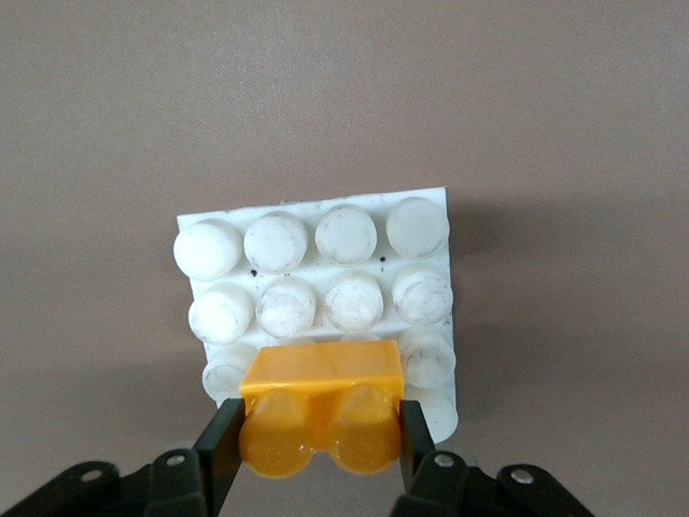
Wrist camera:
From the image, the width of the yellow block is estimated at 5.4 cm.
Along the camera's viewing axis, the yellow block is 15.6 cm out.
